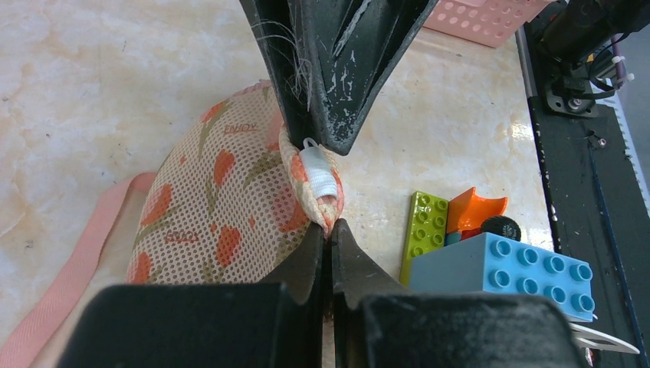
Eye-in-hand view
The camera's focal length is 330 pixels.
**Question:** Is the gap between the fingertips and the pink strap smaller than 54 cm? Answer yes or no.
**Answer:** Yes

